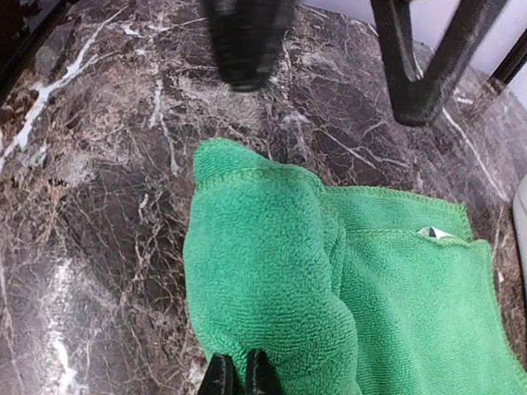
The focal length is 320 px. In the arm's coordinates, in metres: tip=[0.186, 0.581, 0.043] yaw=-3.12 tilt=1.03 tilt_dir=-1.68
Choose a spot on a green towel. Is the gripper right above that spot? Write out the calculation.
Green towel: pixel (372, 315)
Spot straight below the gripper: (238, 365)
Offset right in the image ≈ 0.066 m
Offset up in the image ≈ 0.022 m
Image right, in the arm's axes = (cos(yaw), sin(yaw)) = (cos(-3.12), sin(-3.12)) = (-1.000, -0.022)
Image up, in the arm's axes = (-sin(yaw), cos(yaw)) = (0.022, -1.000)
Move = offset right × image right + offset up × image up = 0.066 × (-1.000, -0.022) + 0.022 × (0.022, -1.000) = (-0.066, -0.023) m
Goal = tip + move = (0.186, 0.581) + (-0.066, -0.023) = (0.120, 0.558) m
Length of the move = √((-0.066)² + (-0.023)²) = 0.070 m
Lined up (within 0.02 m)? 0.070 ≥ 0.02, so no
